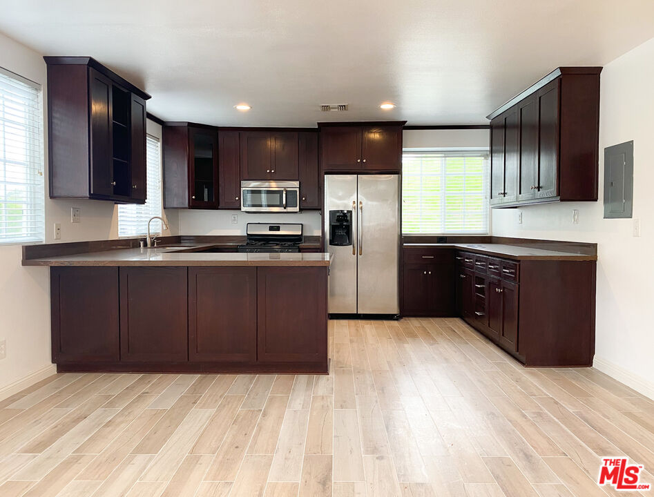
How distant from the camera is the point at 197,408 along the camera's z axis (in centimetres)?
285

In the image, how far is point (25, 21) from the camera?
9.24 feet

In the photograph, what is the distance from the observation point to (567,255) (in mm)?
3770

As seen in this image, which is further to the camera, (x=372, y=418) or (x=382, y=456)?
(x=372, y=418)

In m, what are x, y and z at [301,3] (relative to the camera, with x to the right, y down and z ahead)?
(-0.14, -1.38, 2.57)

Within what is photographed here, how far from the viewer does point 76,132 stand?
3424 millimetres

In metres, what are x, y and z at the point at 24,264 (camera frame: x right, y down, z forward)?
(-2.12, 0.11, 3.21)

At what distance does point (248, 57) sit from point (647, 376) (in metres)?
3.62

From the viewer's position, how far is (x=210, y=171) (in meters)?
5.87

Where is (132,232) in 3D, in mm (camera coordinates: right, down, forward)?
(-2102, -175, 4934)

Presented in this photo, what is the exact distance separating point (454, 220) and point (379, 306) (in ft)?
5.32

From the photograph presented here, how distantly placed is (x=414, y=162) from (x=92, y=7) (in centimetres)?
429

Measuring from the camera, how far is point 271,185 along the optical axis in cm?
592

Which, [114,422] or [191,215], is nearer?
[114,422]

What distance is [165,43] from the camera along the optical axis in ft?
10.3

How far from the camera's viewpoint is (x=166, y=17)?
2.77 meters

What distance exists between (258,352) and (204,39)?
2268mm

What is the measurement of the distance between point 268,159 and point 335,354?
2.93 metres

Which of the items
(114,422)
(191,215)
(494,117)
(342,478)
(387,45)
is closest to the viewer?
(342,478)

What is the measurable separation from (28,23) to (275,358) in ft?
9.03

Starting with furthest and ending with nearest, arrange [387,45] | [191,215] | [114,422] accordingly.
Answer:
[191,215], [387,45], [114,422]

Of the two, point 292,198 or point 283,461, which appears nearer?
point 283,461

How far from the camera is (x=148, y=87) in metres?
4.16
